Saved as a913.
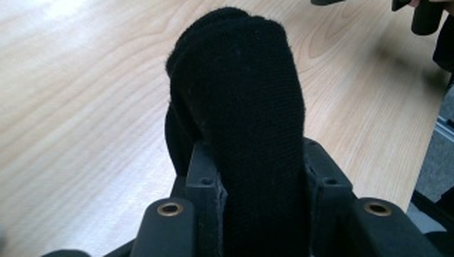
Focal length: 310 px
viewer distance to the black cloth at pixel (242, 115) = 3.3 in
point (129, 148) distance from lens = 8.3 in
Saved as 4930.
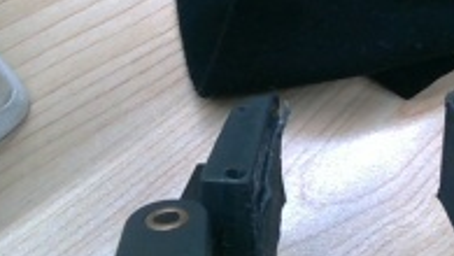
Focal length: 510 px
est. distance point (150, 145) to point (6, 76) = 1.8 in
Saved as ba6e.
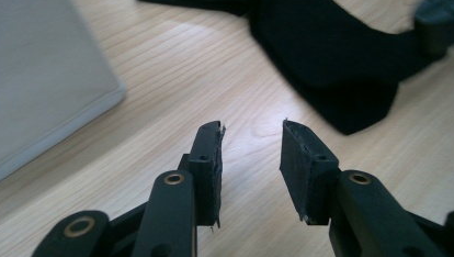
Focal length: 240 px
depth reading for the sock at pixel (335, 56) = 7.0 in
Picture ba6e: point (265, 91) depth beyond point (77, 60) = 1.8 in
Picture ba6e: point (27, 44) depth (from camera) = 3.8 in
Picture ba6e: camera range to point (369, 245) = 2.0 in
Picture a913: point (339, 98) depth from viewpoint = 11.2 in
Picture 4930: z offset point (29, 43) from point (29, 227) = 1.2 in
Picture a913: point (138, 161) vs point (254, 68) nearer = point (254, 68)
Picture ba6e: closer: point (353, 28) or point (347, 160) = point (347, 160)
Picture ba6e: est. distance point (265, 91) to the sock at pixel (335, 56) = 2.5 in
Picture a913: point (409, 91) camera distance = 12.3 in
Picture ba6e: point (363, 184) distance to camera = 2.6 in
